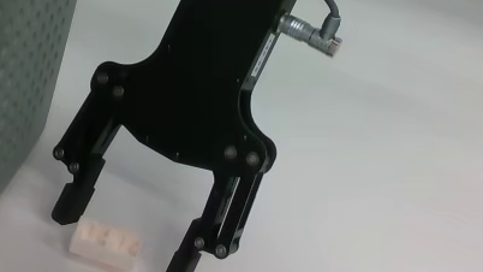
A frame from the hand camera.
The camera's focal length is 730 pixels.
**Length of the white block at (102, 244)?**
3.2 cm

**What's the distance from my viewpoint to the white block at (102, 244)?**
35.0 cm

